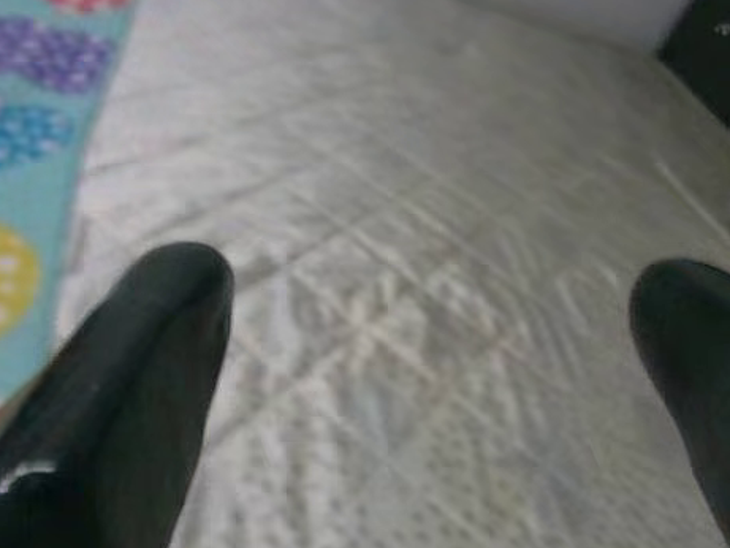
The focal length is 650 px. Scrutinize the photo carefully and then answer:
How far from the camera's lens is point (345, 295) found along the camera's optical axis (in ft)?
2.009

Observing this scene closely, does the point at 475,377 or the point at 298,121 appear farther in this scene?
the point at 298,121

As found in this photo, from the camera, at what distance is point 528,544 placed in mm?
490

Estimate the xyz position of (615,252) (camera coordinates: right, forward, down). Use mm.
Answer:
(330, 838, -28)

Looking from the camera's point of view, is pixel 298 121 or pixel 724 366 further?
pixel 298 121

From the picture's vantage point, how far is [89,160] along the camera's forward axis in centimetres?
62.2

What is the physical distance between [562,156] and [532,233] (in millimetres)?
250

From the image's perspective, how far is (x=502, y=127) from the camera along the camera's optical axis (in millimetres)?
986

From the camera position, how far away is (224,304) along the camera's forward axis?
0.097 meters

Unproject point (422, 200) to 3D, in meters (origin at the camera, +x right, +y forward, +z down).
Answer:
(0.069, 0.765, -0.088)

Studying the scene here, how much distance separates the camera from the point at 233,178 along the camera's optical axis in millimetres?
677

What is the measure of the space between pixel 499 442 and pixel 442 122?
521 mm

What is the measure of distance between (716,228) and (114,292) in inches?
43.38

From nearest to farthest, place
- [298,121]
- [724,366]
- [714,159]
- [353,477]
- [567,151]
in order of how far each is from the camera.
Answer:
1. [724,366]
2. [353,477]
3. [298,121]
4. [567,151]
5. [714,159]

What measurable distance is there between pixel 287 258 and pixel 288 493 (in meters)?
0.232

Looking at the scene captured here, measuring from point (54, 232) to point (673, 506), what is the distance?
1.900 ft

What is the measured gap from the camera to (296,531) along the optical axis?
442 millimetres

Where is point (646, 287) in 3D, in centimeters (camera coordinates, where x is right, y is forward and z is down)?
(4.3, 9.7, 0.2)

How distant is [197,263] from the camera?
91 millimetres

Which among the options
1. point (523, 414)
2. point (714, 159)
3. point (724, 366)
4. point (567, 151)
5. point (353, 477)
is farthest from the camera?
point (714, 159)

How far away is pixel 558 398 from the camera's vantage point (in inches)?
23.99

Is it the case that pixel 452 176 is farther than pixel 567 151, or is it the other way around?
pixel 567 151

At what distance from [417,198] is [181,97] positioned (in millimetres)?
298
